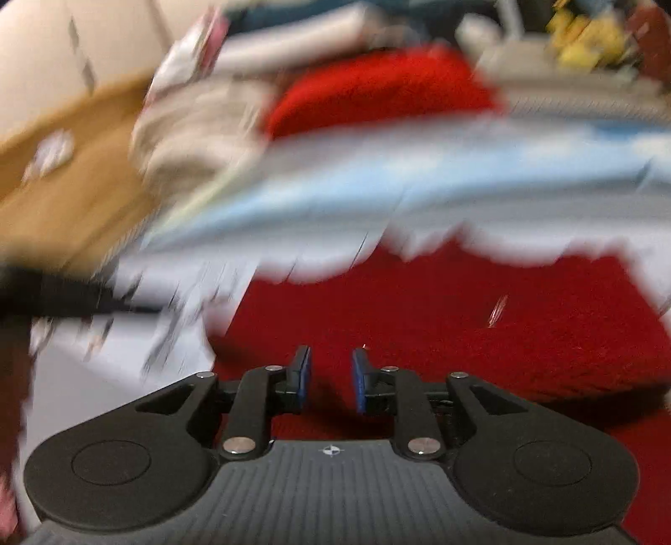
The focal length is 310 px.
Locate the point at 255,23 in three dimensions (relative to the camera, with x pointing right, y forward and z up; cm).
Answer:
(-23.8, 70.0, 78.4)

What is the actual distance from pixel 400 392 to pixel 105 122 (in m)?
1.303

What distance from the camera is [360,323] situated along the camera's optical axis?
1.048ft

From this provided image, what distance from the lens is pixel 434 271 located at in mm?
335

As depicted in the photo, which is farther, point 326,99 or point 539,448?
point 326,99

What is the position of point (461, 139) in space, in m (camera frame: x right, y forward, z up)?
(0.270, 0.575, 0.295)

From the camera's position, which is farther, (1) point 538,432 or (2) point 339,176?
(2) point 339,176

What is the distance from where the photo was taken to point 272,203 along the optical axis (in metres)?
0.656

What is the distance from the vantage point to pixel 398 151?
635 mm

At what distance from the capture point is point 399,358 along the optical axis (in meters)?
0.264

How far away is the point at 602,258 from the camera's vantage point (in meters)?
0.239

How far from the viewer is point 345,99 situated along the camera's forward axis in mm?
594

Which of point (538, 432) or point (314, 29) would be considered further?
point (314, 29)

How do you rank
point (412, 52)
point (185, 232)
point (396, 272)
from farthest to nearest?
point (185, 232) > point (412, 52) > point (396, 272)

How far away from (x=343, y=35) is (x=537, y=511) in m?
0.828

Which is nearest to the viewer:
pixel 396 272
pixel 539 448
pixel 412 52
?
pixel 539 448

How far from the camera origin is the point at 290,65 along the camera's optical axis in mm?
679

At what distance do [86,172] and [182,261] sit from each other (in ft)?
2.139

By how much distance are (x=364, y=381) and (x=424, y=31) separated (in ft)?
2.936

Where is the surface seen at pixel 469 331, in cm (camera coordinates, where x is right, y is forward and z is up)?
(12.1, 25.9, -4.6)

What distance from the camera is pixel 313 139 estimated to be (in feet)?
2.177

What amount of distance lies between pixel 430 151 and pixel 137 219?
103.4 centimetres

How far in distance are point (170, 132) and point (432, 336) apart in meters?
1.014
